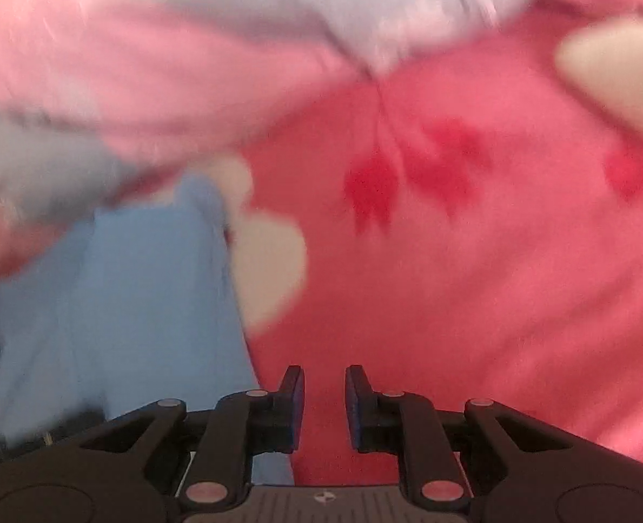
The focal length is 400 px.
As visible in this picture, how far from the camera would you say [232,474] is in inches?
2.38

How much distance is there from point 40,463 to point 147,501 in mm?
24

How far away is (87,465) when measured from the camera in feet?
0.185

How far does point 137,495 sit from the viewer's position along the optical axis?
0.170 feet

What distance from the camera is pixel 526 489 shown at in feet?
0.171

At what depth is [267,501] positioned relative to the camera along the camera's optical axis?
5.4 centimetres

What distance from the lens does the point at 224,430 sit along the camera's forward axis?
7.5cm

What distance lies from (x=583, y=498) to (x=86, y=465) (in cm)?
8.6

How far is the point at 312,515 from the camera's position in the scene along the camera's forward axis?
51 mm

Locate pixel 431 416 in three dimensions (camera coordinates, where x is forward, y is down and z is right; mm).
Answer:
(82, 34, 24)

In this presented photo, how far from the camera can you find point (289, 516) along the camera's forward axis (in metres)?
0.051

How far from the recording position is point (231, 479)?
0.059 metres

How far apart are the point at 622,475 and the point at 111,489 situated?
88 mm

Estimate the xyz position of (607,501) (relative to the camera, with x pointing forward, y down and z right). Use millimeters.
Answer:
(46, 39, 47)

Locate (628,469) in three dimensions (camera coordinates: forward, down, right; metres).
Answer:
(0.050, 0.037, 0.055)
